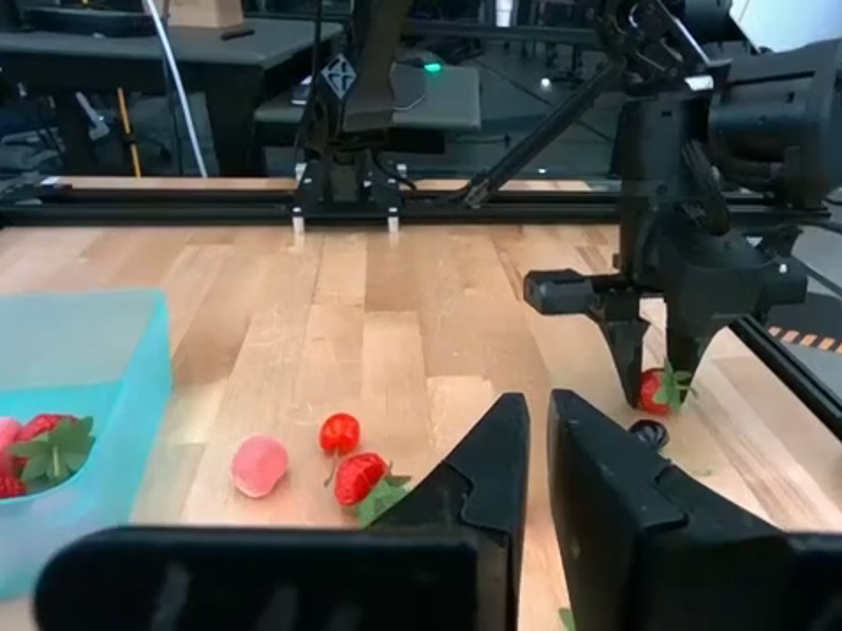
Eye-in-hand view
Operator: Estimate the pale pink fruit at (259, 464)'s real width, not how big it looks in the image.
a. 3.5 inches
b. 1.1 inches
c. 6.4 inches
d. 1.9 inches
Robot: b.
